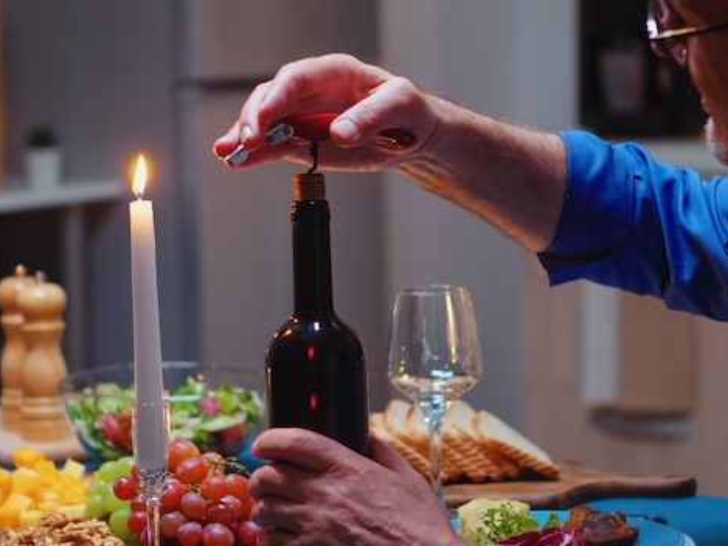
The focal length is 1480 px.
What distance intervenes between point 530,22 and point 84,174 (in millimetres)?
1339

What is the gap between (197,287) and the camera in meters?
3.85

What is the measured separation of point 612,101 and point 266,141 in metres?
2.55

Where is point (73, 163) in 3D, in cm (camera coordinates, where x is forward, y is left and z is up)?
(402, 79, 30)

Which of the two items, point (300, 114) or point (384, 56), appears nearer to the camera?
point (300, 114)

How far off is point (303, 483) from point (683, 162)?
2269mm

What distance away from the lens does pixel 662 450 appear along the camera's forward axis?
10.7 ft

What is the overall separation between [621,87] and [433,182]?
2.20m

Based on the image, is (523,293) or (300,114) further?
(523,293)

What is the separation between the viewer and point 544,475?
62.5 inches

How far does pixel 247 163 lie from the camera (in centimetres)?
133

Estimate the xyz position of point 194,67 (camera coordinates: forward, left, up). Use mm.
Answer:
(3752, 431, 524)

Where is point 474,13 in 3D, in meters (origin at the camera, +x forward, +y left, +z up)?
(3.30, -0.25, 0.58)

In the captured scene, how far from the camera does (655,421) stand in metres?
3.26

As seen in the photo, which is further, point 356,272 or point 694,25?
point 356,272

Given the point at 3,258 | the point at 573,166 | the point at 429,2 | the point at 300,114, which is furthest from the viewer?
the point at 3,258

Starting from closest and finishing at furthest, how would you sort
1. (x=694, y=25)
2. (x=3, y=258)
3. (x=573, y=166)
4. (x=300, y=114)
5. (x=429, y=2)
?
(x=694, y=25)
(x=300, y=114)
(x=573, y=166)
(x=429, y=2)
(x=3, y=258)

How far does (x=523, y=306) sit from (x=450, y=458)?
177 centimetres

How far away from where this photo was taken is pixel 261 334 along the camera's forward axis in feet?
12.7

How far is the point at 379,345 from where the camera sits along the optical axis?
149 inches

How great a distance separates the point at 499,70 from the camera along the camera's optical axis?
3307mm

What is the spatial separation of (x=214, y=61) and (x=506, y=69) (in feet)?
2.72

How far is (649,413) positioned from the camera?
325 cm
